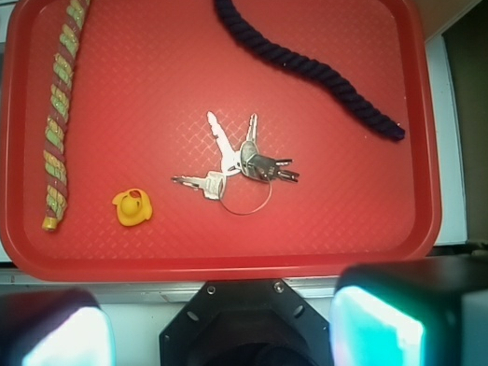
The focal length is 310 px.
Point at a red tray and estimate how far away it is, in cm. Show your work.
Position in the image: (159, 61)
Opposite edges: (1, 126), (433, 126)
Size in the image = 433 − 1 = 432 px
True size ≈ 41.2 cm
Depth = focal length × true size / size in the image = 310 × 41.2 / 432 = 29.6 cm
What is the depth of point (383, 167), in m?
0.296
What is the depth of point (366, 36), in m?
0.302
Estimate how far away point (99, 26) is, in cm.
29.4
